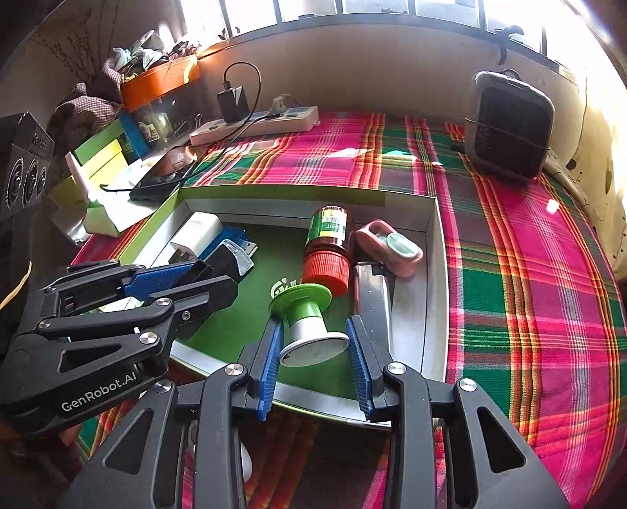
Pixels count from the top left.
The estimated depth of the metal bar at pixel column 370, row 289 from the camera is 14 centimeters.
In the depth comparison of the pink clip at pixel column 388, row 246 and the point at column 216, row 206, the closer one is the pink clip at pixel column 388, row 246.
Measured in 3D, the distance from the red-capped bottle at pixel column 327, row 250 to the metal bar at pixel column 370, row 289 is 3 centimeters.
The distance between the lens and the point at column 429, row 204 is 15 centimeters.
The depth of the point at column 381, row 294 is 14 centimeters.
